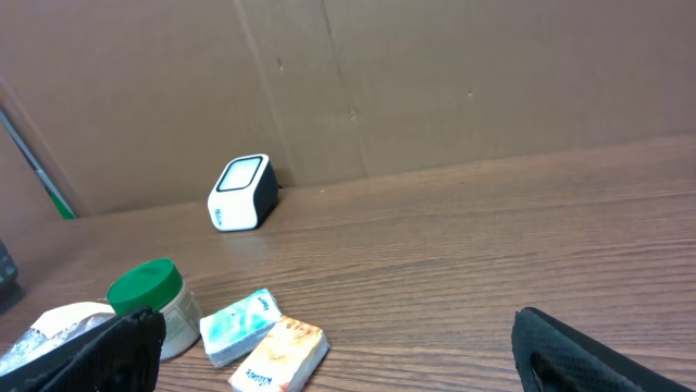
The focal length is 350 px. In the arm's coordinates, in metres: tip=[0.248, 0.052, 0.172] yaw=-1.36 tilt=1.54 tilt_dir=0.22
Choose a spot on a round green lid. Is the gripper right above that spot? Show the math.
Round green lid: pixel (148, 284)
Where the gripper would land: below the image
Gap right in the image ≈ -0.226 m
Gap up in the image ≈ 0.196 m
Image right, in the arm's axes = (cos(yaw), sin(yaw)) = (cos(-1.36), sin(-1.36)) = (0.209, -0.978)
Image up, in the arm's axes = (-sin(yaw), cos(yaw)) = (0.978, 0.209)
Move = gap right * image right + gap up * image up = -0.226 * (0.209, -0.978) + 0.196 * (0.978, 0.209) = (0.144, 0.262) m
New position = tip + move = (0.248, 0.052) + (0.144, 0.262) = (0.392, 0.314) m
Length of the move = sqrt(0.144^2 + 0.262^2) = 0.299 m
Lined up (within 0.02 m)? 0.299 >= 0.02, so no
